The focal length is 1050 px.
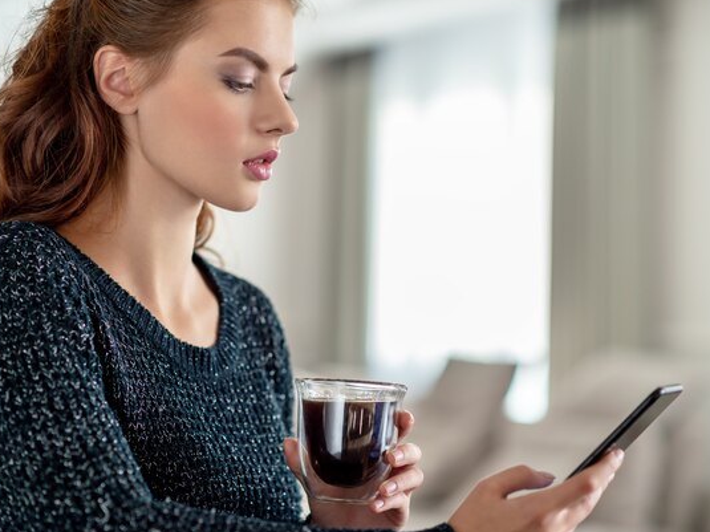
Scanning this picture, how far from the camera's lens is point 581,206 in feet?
19.0

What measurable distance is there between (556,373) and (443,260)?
45.7 inches

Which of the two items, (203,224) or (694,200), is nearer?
(203,224)

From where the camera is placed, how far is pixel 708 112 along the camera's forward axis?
17.7 ft

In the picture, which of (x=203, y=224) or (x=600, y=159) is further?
(x=600, y=159)

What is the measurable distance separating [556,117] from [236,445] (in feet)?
16.1

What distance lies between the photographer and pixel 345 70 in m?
7.20

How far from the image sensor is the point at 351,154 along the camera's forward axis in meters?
7.15

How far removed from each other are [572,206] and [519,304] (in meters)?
0.71

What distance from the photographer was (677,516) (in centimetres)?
383

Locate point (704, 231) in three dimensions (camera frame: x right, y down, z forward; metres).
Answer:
(1.79, -0.18, 5.39)

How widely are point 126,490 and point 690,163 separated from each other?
4949 mm

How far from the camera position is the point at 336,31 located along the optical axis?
6845mm

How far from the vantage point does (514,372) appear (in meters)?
4.29

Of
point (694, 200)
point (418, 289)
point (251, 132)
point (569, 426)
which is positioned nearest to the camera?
point (251, 132)

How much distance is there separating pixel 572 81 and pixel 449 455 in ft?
8.68

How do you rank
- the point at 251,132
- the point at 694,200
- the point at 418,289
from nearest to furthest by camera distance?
the point at 251,132
the point at 694,200
the point at 418,289

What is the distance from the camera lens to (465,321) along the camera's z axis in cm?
650

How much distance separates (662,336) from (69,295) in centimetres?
482

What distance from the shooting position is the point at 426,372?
6689mm

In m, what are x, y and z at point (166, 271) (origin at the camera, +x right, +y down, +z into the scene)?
(-0.23, 0.01, 1.30)

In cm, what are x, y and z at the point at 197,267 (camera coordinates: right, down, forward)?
(-22, 0, 147)

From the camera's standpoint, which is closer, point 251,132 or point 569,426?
point 251,132
